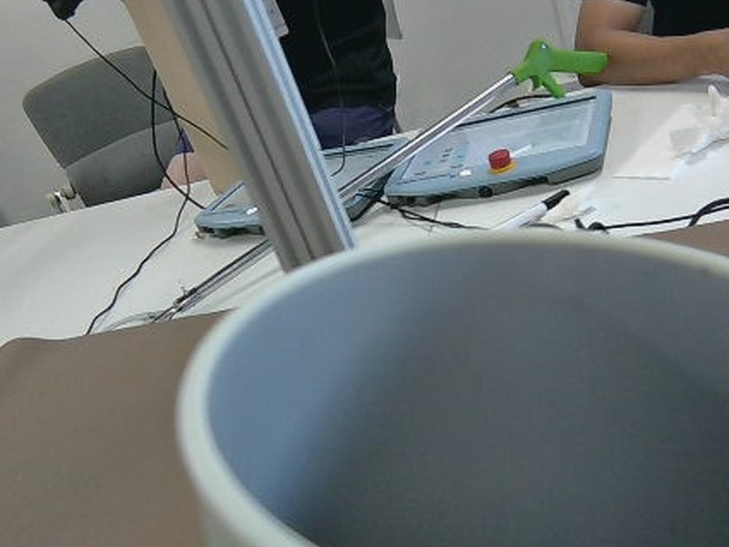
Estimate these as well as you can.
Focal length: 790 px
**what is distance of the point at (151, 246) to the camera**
Looks like 127 centimeters.

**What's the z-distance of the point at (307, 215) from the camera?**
Depth: 63 centimeters.

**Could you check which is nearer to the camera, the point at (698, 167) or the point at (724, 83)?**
It looks like the point at (698, 167) is nearer.

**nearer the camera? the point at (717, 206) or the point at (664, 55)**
Closer: the point at (717, 206)

